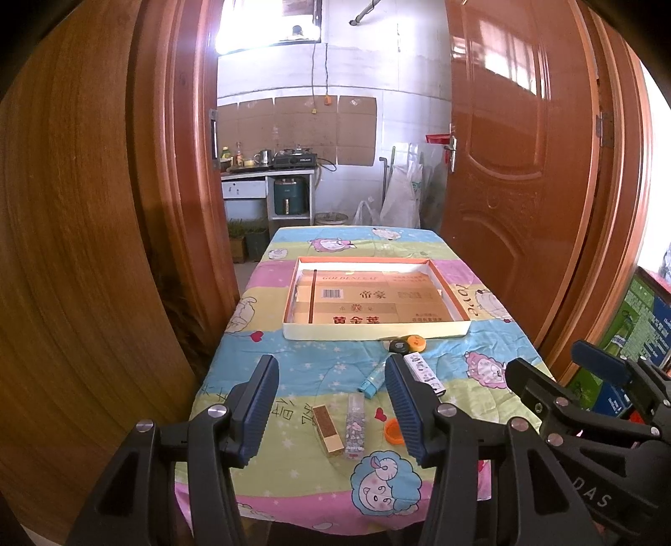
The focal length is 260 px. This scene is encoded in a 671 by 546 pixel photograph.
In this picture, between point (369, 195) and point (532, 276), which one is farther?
point (369, 195)

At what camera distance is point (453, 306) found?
434 mm

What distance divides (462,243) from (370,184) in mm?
1345

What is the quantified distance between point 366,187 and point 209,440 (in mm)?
2346

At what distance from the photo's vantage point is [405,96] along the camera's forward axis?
1.73 metres

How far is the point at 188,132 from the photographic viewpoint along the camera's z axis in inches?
9.84

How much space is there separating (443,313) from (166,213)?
46.7 cm

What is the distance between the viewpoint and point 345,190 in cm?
216.9

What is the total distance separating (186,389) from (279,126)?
2274mm

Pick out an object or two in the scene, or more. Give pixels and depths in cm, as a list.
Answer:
- shallow white box lid (289, 331): 37.7 cm
- patterned stick (355, 426): 24.9 cm
- gold-brown box (328, 429): 24.7 cm

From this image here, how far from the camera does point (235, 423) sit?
0.07m

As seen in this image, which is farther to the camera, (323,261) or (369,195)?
(369,195)

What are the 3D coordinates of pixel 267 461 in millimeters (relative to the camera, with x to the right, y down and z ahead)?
(-69, 176, 222)

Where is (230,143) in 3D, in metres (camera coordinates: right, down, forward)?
(-0.944, -1.375, 1.935)

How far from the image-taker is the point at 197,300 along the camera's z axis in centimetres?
33.9

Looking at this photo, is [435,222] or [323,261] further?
[435,222]

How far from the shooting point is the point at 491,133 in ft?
2.29

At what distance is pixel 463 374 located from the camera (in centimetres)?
32.1
